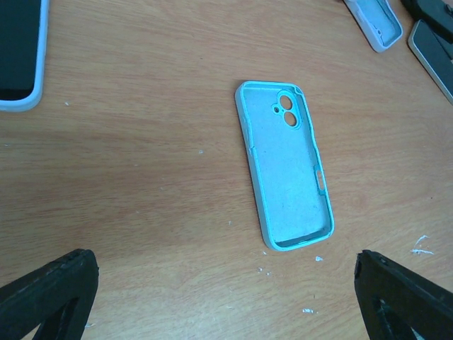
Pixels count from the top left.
**Question:** To get the phone at (x=24, y=18) farther from the gripper, should someone slide it right or left in the camera image?
**Answer:** left

**Question:** Would lifting the phone at (x=24, y=18) straight up in the picture leave it on the right side of the image?
**Answer:** no

